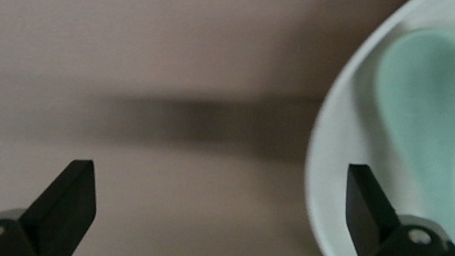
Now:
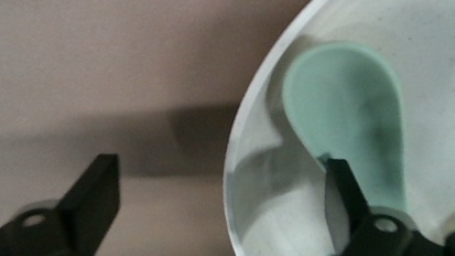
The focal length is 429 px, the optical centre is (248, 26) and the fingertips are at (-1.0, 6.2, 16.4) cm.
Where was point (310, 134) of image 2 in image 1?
[393, 115]
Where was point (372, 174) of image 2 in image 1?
[437, 158]
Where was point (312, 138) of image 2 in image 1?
[394, 120]
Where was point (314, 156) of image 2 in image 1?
[394, 136]
